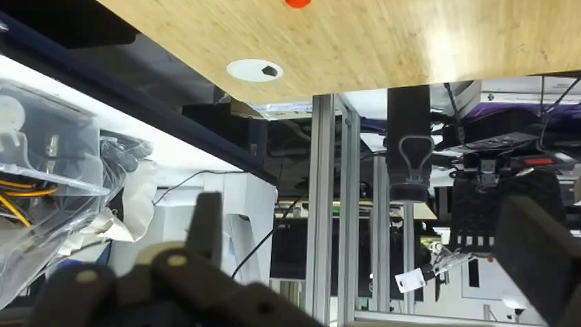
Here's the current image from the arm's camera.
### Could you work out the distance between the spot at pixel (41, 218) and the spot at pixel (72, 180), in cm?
My estimate is 12.4 cm.

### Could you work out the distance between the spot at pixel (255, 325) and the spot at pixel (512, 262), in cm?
My estimate is 10.0 cm.

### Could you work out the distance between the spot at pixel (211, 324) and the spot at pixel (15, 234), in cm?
My estimate is 89.7 cm.

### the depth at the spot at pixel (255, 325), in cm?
It's about 8.7 cm away.

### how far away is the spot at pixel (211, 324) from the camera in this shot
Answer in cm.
About 9.5 cm.

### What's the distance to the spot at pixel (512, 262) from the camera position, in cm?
Roughly 15.6 cm from the viewpoint.

